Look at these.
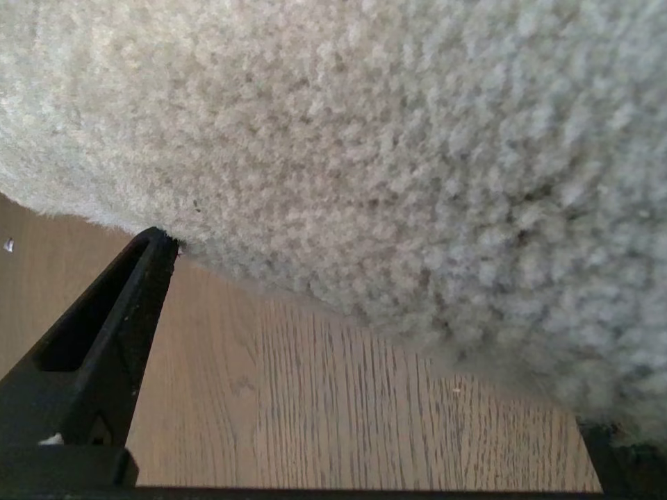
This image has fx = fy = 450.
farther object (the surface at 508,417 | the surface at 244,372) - the surface at 244,372
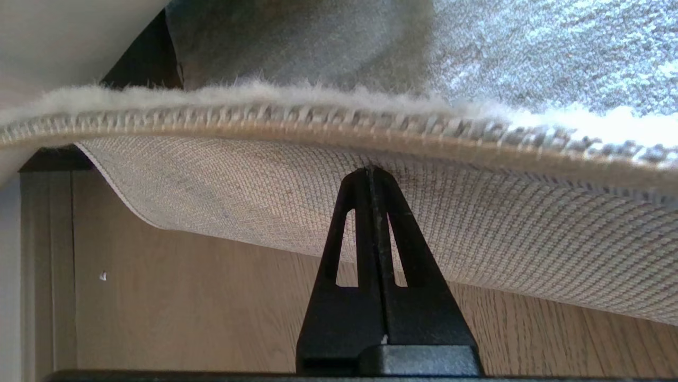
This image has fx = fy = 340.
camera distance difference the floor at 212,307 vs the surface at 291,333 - 2.6 inches
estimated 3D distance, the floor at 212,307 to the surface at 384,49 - 13.1 inches
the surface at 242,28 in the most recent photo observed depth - 15.2 inches
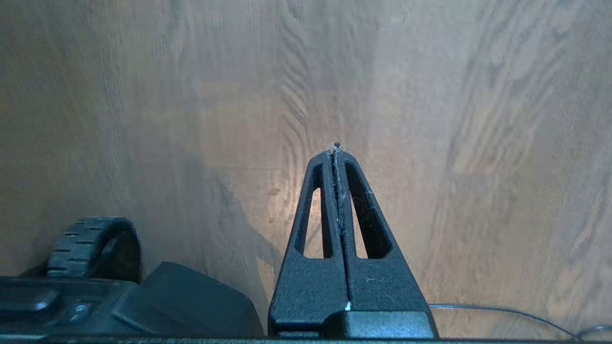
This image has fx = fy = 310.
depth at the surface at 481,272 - 20.6 inches
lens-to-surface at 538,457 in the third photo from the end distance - 7.5 inches
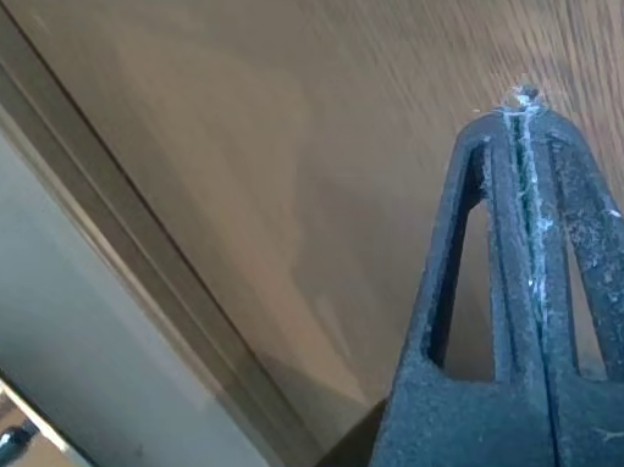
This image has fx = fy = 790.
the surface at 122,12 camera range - 24.4 inches
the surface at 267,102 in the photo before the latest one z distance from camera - 17.1 inches
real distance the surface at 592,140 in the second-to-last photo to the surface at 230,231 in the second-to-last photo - 22.0 inches
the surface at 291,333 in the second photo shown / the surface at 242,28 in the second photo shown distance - 13.1 inches
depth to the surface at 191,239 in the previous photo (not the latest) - 21.2 inches
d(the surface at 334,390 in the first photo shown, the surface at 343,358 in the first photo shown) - 0.7 inches
